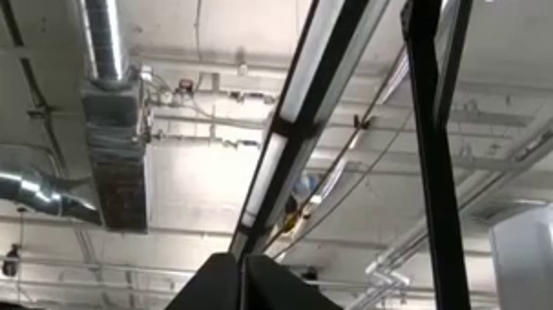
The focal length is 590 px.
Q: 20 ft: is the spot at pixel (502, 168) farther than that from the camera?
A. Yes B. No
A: B.
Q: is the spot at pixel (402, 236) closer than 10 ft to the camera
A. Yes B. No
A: B.
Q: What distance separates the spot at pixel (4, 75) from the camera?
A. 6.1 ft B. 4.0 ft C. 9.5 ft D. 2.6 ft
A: C.
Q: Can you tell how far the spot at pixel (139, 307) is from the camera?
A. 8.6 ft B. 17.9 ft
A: B.
